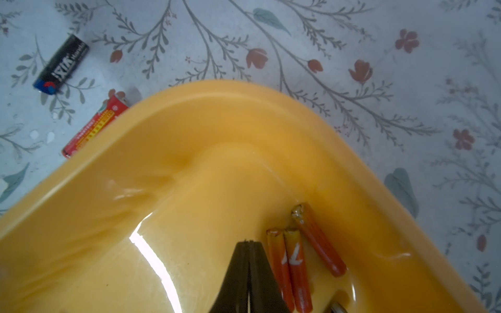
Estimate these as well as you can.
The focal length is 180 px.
Of the shallow yellow-orange plastic storage box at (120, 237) and the dark thin cylindrical battery, the fingertips are closer to the shallow yellow-orange plastic storage box.
